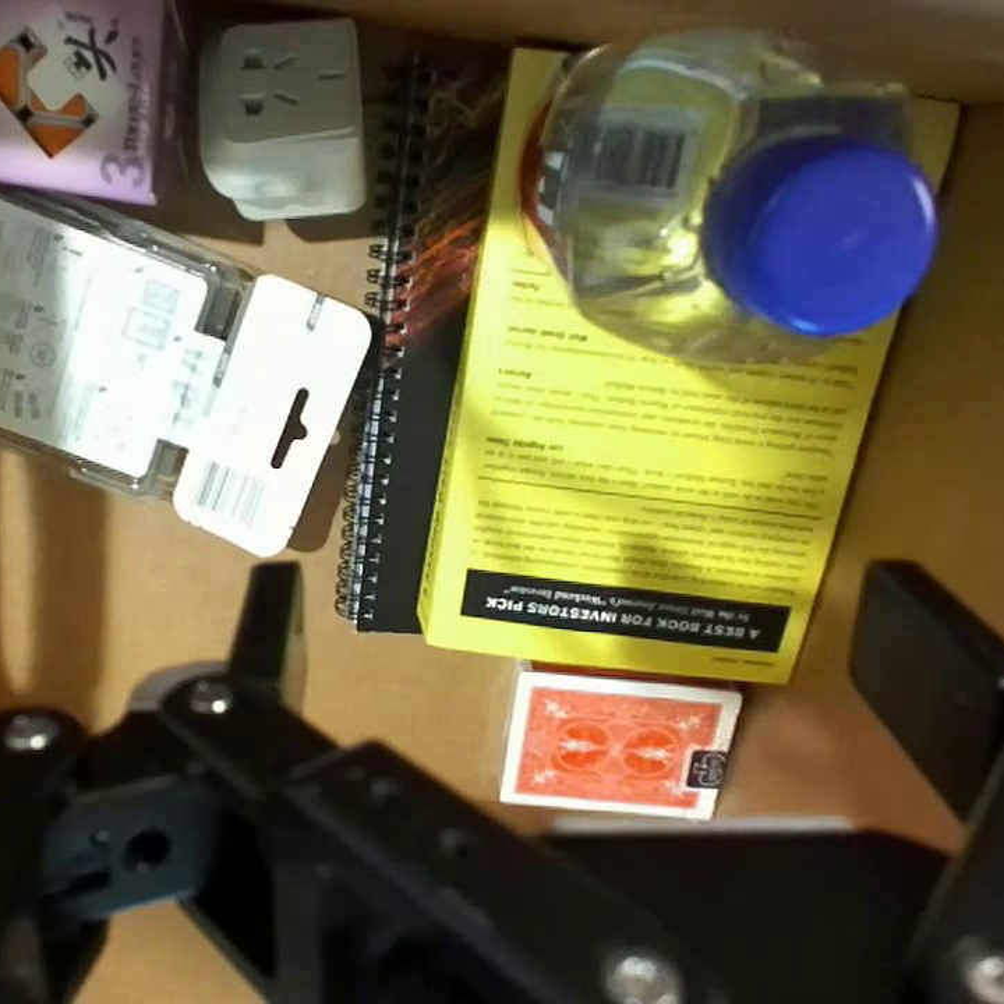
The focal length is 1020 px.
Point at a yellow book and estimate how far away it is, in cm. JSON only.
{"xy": [639, 504], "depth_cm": 36.4}
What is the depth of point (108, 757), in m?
0.112
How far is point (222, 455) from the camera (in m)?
0.380
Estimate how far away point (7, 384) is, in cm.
36.9
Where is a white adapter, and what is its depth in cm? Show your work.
Position in the image: (283, 120)
Opposite edges: (199, 126), (363, 115)
Size in the image = √((363 − 199)² + (126 − 115)²) = 164 px
Physical size ≈ 5.0 cm
Depth = focal length × physical size / size in the image = 1020 × 5.0 / 164 = 31.1 cm
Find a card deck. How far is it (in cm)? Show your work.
Position in the image: (619, 745)
Opposite edges: (508, 735), (730, 756)
Size in the image = √((730 − 508)² + (756 − 735)²) = 223 px
Physical size ≈ 9.4 cm
Depth = focal length × physical size / size in the image = 1020 × 9.4 / 223 = 43.0 cm
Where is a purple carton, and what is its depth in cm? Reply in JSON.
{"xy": [63, 96], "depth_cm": 29.5}
